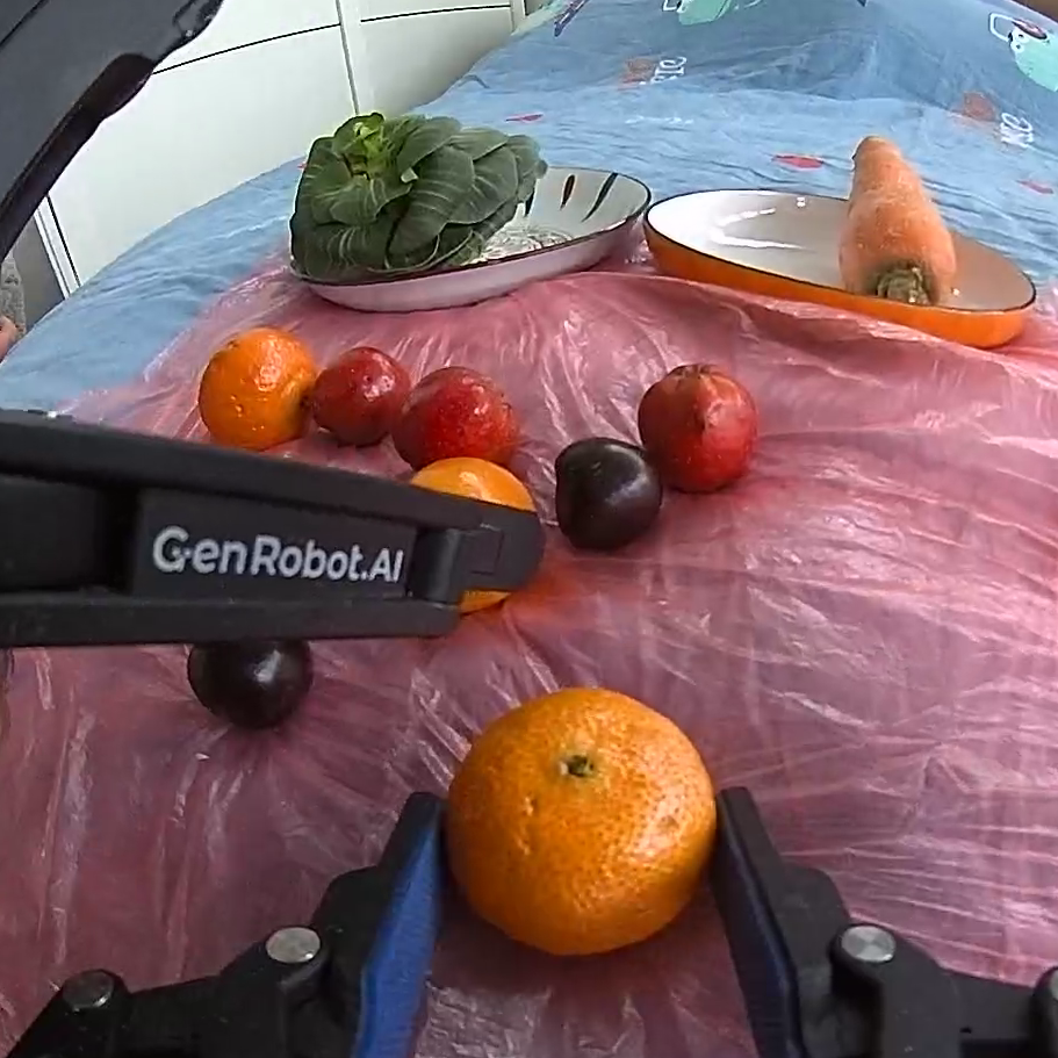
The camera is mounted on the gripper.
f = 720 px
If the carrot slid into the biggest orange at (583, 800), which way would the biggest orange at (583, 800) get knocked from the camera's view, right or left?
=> Left.
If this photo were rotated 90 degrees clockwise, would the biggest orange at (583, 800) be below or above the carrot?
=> Above.
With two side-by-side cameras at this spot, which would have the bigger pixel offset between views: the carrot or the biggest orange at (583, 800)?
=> The biggest orange.
